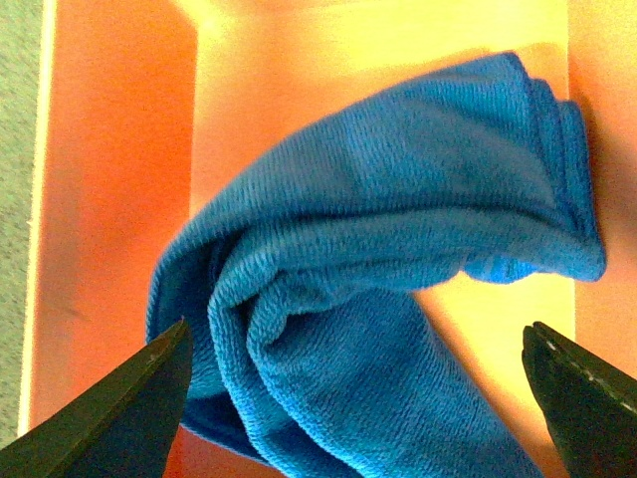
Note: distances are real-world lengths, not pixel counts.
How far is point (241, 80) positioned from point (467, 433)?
22.9 centimetres

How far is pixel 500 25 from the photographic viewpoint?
0.213m

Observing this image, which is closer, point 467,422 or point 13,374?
point 467,422

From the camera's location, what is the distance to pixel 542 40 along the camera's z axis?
207mm

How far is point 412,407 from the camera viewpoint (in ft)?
0.539

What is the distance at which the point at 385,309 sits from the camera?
17.8 cm

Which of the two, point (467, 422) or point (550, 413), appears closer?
point (550, 413)

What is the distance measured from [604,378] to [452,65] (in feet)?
0.574

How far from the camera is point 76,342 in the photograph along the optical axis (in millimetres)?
163

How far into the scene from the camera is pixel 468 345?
0.200 meters

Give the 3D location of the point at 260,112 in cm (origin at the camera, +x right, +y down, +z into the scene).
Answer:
(-3.6, -8.1, 24.2)

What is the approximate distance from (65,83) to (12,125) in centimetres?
18.5

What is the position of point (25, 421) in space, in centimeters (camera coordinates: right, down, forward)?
(-10.8, 6.6, 14.5)

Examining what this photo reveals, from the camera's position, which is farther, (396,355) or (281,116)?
(281,116)

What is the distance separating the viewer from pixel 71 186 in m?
0.164

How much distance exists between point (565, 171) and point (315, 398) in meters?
0.147

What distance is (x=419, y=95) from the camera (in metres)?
0.183

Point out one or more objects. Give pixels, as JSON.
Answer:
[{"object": "towel", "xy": [378, 259]}, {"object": "bin", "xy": [119, 149]}]
